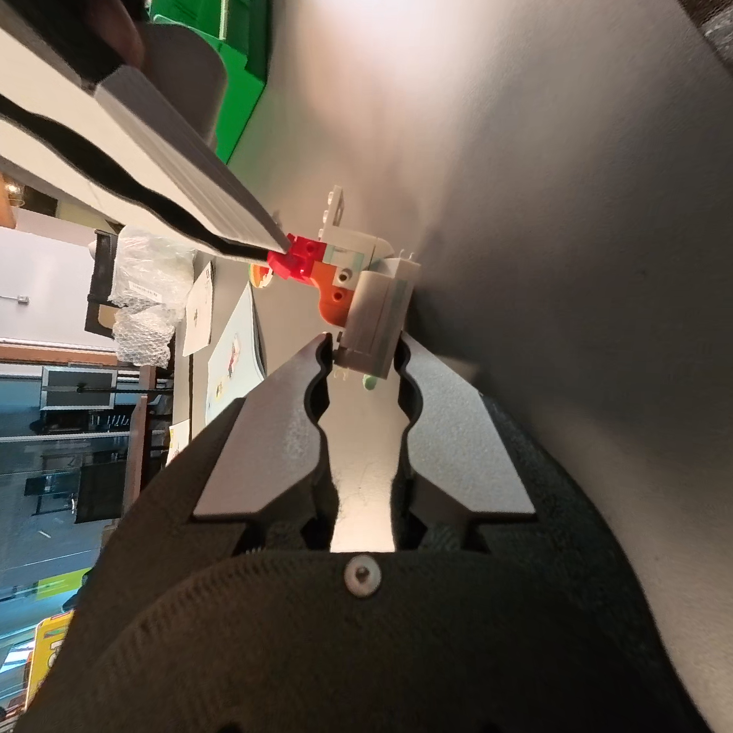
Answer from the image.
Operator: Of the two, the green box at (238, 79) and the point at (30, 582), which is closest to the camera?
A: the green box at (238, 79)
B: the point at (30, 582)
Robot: A
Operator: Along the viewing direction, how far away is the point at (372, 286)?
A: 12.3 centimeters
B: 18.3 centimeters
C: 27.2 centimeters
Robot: A
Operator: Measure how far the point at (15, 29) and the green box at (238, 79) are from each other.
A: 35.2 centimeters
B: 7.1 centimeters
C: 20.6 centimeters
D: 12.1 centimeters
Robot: A
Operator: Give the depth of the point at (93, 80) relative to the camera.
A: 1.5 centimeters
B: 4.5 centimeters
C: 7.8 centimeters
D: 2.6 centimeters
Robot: C
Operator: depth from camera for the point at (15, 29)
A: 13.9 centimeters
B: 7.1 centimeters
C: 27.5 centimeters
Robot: B
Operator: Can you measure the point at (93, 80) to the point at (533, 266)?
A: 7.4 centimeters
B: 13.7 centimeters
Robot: B
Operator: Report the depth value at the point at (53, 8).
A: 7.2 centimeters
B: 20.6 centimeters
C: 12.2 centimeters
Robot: A
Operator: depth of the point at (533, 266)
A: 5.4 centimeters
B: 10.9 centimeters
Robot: B
